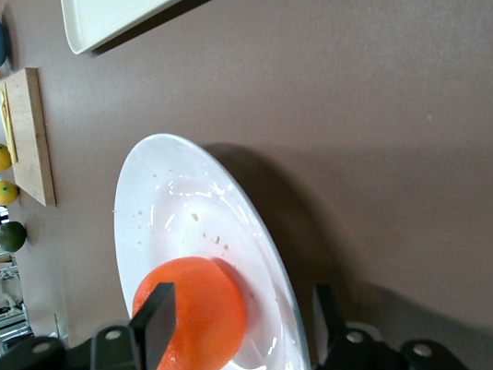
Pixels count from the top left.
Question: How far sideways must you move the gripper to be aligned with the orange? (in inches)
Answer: Left: 1.2 inches

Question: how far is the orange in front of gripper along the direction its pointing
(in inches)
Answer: 1.0 inches

